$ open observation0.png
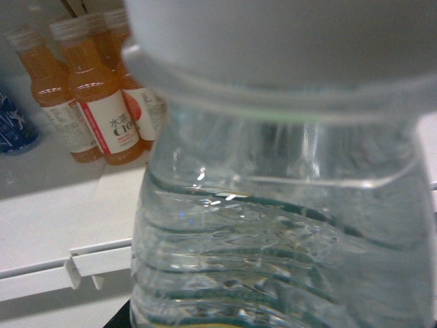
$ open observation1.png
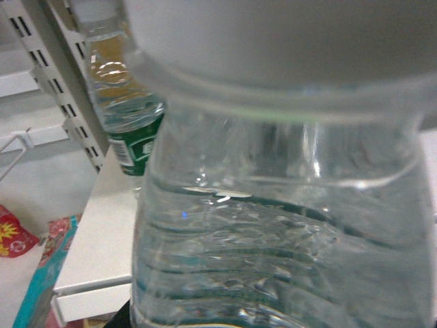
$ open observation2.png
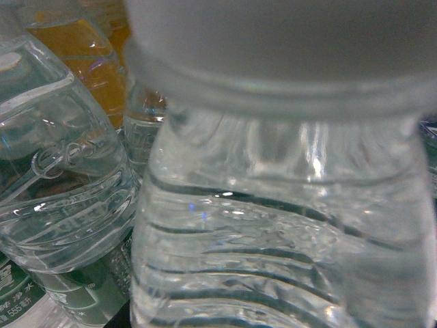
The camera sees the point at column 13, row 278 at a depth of one hundred thirty-five millimetres.
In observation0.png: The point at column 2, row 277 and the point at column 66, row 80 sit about two hundred sixty-three millimetres from each other.
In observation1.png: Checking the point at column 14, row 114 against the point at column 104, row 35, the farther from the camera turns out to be the point at column 14, row 114.
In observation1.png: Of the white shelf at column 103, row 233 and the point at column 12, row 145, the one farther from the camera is the point at column 12, row 145.
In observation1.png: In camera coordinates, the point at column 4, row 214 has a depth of five hundred eighty-six millimetres.
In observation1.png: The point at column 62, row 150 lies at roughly five hundred sixty-one millimetres from the camera.
